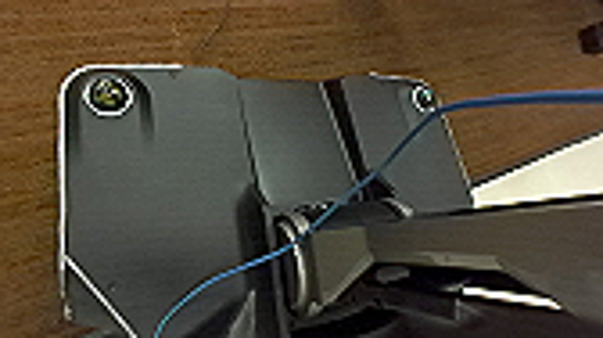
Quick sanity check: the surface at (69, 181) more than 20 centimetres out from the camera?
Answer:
Yes.
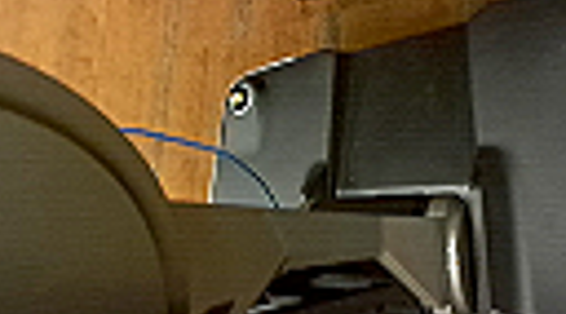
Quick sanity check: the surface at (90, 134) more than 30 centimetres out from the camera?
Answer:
No.
